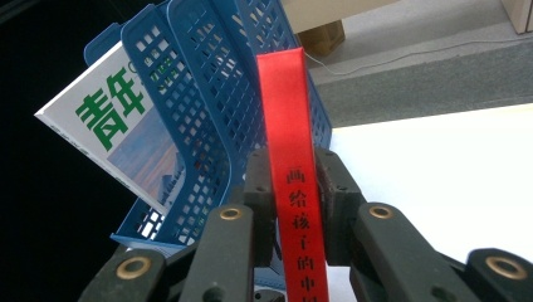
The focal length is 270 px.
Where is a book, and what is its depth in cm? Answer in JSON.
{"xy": [101, 113], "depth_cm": 29.8}
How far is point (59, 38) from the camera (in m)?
1.07
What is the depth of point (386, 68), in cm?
154.1
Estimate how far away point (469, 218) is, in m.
0.28
